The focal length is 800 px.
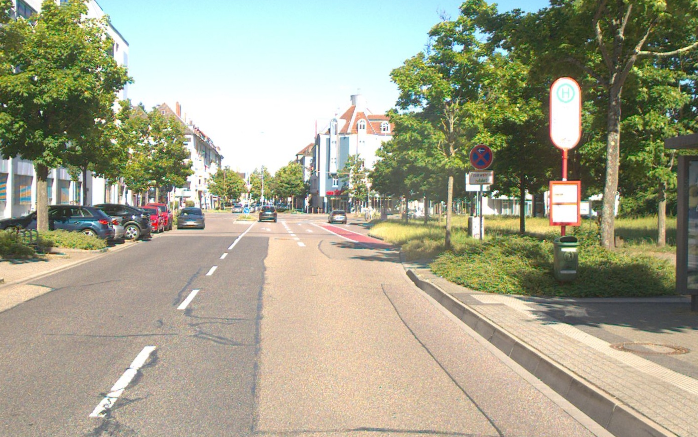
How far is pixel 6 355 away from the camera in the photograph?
7.90 meters

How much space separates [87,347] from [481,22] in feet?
40.4

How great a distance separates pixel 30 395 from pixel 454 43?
2316 cm

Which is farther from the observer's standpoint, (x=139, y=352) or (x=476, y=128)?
(x=476, y=128)

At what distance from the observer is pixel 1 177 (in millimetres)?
47769

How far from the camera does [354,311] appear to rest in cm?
1181

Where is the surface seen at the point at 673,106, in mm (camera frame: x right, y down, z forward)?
(9959, -3282, 25092)

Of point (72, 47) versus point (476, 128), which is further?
point (476, 128)

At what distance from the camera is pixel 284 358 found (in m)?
8.04

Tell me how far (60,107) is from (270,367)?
19.6m

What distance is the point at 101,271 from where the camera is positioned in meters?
18.3

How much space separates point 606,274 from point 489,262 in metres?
2.04

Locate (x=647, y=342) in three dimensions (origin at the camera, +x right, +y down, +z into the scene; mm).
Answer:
(3140, 1248, 8653)

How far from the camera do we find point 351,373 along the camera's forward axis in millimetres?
7370

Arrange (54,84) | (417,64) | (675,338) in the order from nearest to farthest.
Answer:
(675,338) < (54,84) < (417,64)

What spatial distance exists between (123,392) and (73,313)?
15.8 feet

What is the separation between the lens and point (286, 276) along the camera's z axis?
17495 mm

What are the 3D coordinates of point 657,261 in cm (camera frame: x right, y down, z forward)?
(569, 75, 1515)

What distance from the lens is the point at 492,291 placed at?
552 inches

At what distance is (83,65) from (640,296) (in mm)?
17577

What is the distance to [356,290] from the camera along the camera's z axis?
15.0 metres

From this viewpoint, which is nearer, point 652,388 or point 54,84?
point 652,388

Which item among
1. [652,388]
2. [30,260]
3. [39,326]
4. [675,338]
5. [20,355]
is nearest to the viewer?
[652,388]
